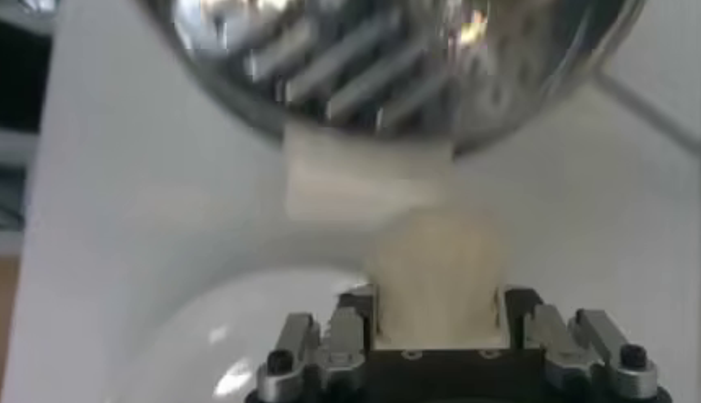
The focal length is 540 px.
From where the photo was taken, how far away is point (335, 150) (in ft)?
0.880

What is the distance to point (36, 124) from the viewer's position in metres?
0.963

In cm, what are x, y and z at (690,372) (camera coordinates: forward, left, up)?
(46.0, -30.6, -15.5)

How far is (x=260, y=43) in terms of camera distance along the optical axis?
32.3 centimetres

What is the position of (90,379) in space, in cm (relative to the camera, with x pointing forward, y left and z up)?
(46.2, 20.4, -14.0)

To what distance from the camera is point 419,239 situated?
0.759ft

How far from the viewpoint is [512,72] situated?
1.071 ft

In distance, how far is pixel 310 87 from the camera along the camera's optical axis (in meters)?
0.324

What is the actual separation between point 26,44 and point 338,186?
0.868 meters

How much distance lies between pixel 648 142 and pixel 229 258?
15.21 inches

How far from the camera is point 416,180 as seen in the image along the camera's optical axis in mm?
274

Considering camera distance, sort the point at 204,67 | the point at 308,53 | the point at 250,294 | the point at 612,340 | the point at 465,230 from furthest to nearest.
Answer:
1. the point at 250,294
2. the point at 308,53
3. the point at 204,67
4. the point at 465,230
5. the point at 612,340

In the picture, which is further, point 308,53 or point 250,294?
point 250,294

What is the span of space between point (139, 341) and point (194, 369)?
0.053 meters

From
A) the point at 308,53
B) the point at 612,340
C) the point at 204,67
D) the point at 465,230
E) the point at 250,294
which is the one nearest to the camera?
the point at 612,340

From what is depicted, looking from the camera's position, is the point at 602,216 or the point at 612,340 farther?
the point at 602,216

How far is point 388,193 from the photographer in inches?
10.92

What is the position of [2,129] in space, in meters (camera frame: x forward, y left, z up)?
(0.959, 0.572, 0.121)

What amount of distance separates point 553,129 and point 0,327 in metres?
1.223

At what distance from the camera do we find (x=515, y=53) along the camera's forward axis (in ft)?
1.072

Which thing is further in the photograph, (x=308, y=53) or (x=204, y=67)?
(x=308, y=53)

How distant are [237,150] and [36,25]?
75.0 cm

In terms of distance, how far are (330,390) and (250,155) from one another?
0.340 meters
